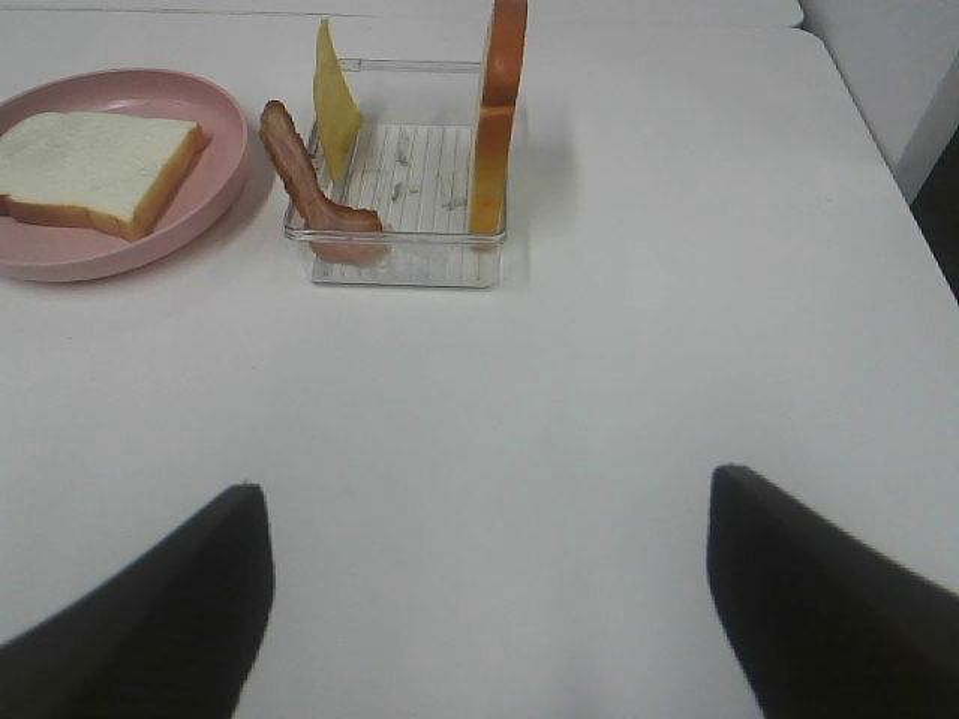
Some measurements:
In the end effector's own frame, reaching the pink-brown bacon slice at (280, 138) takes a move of 0.108 m left, 0.022 m up and 0.350 m forward.
